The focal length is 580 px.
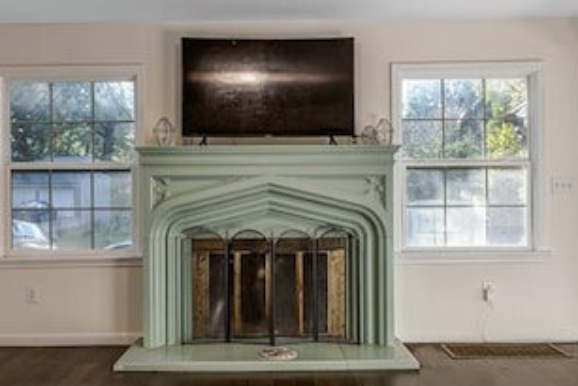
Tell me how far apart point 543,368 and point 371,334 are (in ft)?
3.76

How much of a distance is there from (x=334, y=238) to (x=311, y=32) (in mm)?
1580

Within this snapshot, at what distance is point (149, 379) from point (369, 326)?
1.61 meters

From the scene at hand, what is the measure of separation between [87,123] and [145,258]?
4.03 feet

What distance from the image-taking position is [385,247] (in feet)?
14.0

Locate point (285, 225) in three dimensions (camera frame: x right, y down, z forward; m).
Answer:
(-0.03, 0.24, 4.34)

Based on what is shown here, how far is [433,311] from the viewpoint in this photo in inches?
178

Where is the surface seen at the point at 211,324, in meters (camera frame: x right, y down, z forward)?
(-0.58, 0.99, 4.32)

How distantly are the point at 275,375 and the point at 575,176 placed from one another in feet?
9.03

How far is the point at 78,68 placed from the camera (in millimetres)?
4448

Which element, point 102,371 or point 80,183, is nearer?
point 102,371

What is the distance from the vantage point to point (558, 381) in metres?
3.66

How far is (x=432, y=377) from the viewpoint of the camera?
146 inches

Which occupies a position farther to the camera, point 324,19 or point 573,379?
point 324,19

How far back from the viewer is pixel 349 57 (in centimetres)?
433

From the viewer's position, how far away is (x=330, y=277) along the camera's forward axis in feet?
14.4

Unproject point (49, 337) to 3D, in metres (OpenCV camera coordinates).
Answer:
(-1.84, 1.12, 4.40)

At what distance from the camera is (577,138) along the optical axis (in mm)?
4530

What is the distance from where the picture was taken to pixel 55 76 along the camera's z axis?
14.7ft

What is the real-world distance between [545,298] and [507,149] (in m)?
1.19
